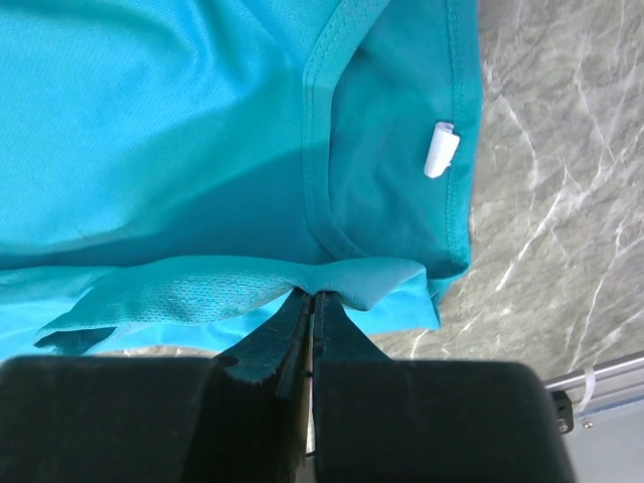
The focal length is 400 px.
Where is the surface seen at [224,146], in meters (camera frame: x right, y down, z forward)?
(-0.055, -0.049, 0.207)

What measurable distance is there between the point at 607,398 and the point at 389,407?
465 millimetres

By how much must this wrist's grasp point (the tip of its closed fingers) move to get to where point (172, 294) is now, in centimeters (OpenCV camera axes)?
(-6.1, 0.5, 1.8)

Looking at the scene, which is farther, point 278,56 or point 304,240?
point 304,240

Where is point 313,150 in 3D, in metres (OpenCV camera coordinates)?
(-0.009, -0.046, 0.205)

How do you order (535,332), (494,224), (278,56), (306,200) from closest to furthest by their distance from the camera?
(278,56) < (306,200) < (494,224) < (535,332)

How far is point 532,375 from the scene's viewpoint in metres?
0.034

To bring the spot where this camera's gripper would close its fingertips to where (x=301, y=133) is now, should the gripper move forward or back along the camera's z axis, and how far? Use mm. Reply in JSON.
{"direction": "forward", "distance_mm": 53}

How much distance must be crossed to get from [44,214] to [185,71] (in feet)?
0.382

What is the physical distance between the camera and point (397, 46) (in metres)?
0.178

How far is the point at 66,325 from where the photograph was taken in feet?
0.585

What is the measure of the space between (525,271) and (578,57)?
0.456 ft

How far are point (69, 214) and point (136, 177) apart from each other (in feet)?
0.152

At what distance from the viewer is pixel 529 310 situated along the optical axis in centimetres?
29.9

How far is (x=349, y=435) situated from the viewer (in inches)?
1.18

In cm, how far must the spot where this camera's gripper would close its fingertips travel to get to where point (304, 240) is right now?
8.9

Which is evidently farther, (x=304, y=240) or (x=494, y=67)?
(x=304, y=240)

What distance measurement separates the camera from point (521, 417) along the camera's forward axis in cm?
3.1

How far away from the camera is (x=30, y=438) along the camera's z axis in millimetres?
30

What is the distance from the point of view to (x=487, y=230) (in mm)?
251

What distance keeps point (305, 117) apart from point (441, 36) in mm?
72

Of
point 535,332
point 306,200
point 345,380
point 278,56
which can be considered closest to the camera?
point 345,380

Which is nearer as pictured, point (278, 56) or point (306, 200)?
point (278, 56)

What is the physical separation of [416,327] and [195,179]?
0.623 feet

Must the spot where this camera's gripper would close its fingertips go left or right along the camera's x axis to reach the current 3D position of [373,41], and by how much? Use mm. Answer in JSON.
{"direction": "right", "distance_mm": 25}

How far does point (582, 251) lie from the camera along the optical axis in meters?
0.267

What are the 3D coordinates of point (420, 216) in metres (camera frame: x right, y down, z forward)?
(0.053, -0.013, 0.234)
